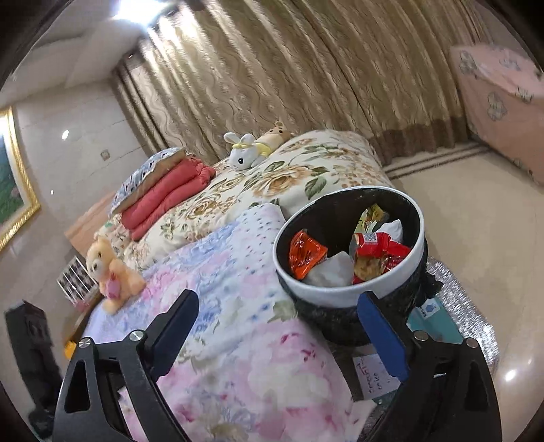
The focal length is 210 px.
the orange wrapper @ [304, 253] depth estimate (mm): 269
depth of the trash bin @ [343, 292] (mm): 181
distance camera to the red wrapper @ [379, 247] (mm): 216
depth at the point at [233, 369] (mm): 197
the point at [339, 102] depth estimate (mm): 1256
true distance the point at [239, 195] to the trash bin @ [343, 292] (mm): 546
depth at the point at [150, 227] (mm): 975
depth difference (the point at [181, 146] farther than the point at [383, 128]) (mm): 323
